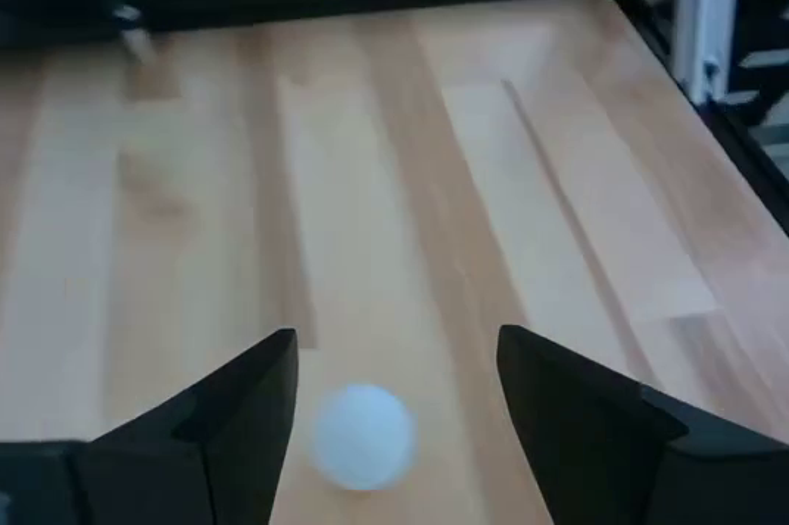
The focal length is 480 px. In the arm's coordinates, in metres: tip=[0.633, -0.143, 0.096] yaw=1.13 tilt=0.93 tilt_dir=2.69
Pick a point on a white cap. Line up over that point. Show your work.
White cap: pixel (364, 434)
Spot straight below the gripper: (387, 385)
Gap right in the picture ≈ -0.006 m
Gap up in the picture ≈ -0.013 m
Picture right, in the arm's axes = (cos(yaw), sin(yaw)) = (cos(1.13), sin(1.13)) = (0.427, 0.904)
Picture up, in the arm's axes = (-sin(yaw), cos(yaw)) = (-0.904, 0.427)
Move = gap right × picture right + gap up × picture up = -0.006 × (0.427, 0.904) + (-0.013) × (-0.904, 0.427) = (0.009, -0.011) m
Goal = tip + move = (0.633, -0.143) + (0.009, -0.011) = (0.642, -0.154) m
Distance to move = √(0.009² + (-0.011)²) = 0.014 m
Already lined up (within 0.02 m)? 0.014 < 0.02, so yes
